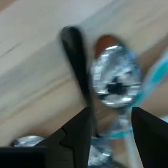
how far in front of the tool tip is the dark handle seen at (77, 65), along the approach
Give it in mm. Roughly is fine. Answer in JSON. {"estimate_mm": 43}
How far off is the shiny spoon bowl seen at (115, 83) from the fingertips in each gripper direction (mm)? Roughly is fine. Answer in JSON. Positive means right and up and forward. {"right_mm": 6, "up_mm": 9, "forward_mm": 36}
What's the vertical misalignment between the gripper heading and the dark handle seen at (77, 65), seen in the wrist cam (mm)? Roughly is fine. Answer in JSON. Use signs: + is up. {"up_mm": 24}
